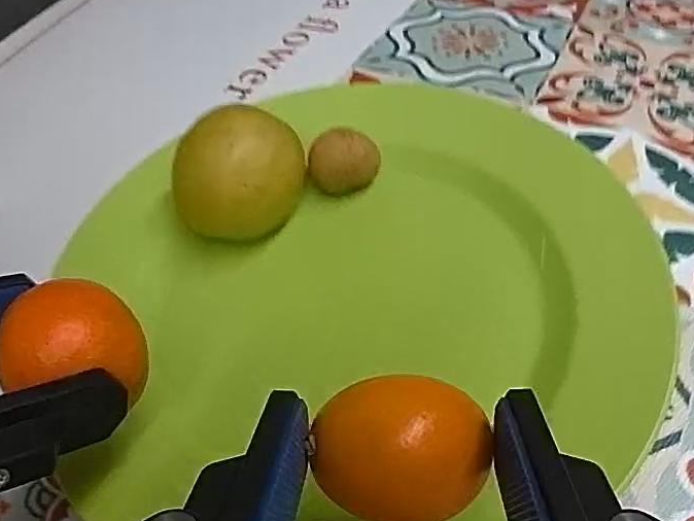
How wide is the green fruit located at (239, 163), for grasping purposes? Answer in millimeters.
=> about 48mm
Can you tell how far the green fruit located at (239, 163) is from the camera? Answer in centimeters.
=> about 21.0cm
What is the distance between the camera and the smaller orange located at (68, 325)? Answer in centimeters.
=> about 13.5cm
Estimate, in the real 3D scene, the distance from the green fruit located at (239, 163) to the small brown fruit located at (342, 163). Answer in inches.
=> about 1.7in
